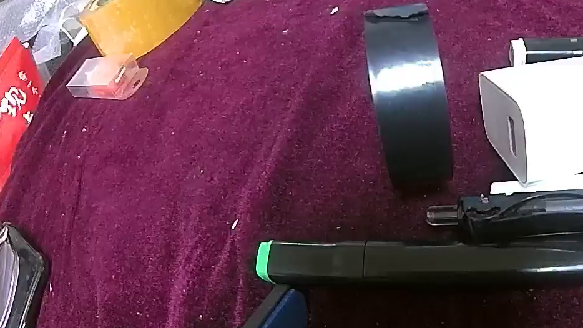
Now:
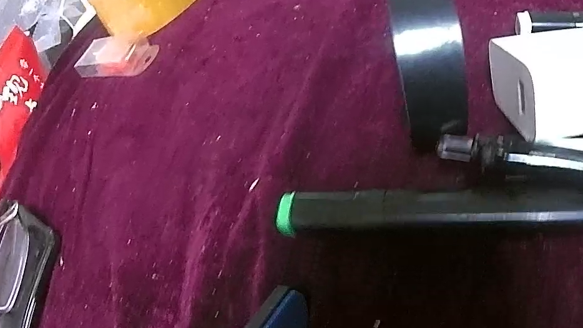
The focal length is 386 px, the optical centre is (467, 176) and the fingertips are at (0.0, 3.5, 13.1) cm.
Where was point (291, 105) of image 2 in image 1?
[275, 138]
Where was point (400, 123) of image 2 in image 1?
[383, 162]
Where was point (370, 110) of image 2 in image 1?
[355, 145]
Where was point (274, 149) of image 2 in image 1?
[257, 185]
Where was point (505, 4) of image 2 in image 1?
[500, 29]
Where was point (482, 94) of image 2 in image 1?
[473, 128]
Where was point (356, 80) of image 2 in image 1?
[342, 112]
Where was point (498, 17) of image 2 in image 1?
[492, 44]
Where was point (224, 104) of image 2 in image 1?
[209, 134]
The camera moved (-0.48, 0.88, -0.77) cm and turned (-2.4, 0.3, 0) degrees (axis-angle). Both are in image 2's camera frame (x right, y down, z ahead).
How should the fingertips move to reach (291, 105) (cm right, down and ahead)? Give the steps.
Same point in image 1: (275, 138)
Lens distortion: too large to triangulate
Estimated depth ≈ 15.3 cm
Right of the camera ≈ -7.6 cm
Down from the camera ≈ -3.1 cm
From the fingertips = (right, down, depth) − fingertips = (-7.6, -3.1, 15.3) − (0.0, 3.5, 13.1) = (-7.6, -6.6, 2.2) cm
Is that point where the fingertips would close? no
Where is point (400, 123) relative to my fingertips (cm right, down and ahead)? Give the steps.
Same point in image 1: (383, 162)
Lens distortion: small
With the camera's turn undone = (383, 162) rotated by (2.4, -0.3, 0) degrees = (381, 146)
Parallax in y = 146 − 123 = 23 px
Pixels from centre = 146 − 176 = -30 px
Depth = (focal length × move down − pixels from centre × move ahead) / parallax = (386 × 0.88 − (-30) × (-0.77)) / 23 = (339.68 − 23.1) / 23 = 316.58 / 23 = 13.8 cm
Right of the camera = (x − centre x) × depth / focal length = (400 − 467) × 13.8 / 386 = -2.4 cm
Down from the camera = (y − centre y) × depth / focal length = (123 − 176) × 13.8 / 386 = -1.9 cm
From the fingertips = (right, down, depth) − fingertips = (-2.4, -1.9, 13.8) − (0.0, 3.5, 13.1) = (-2.4, -5.4, 0.7) cm
Is that point where the fingertips would close? no
